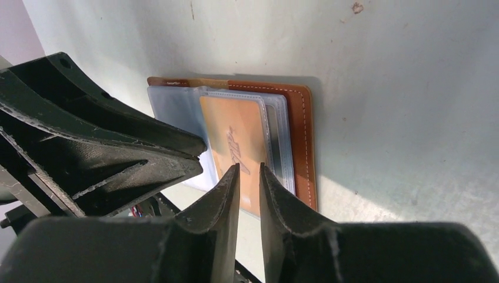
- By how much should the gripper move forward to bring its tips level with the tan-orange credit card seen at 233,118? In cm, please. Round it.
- 3 centimeters
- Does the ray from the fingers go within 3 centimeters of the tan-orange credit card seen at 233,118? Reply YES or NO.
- YES
